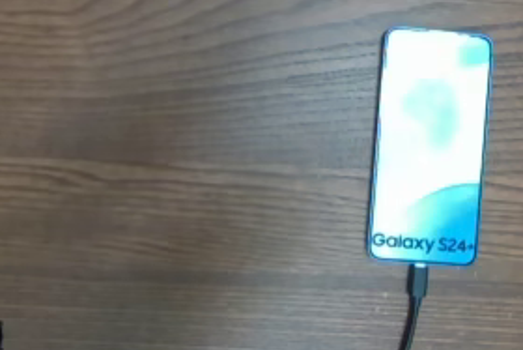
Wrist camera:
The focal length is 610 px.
**How far off is the phone from whoever took this picture (millimeters)?**
413 millimeters

**Measure the phone for me, longest side. (in millimeters)**
158 millimeters

**What does the phone measure across (millimeters)?**
75 millimeters

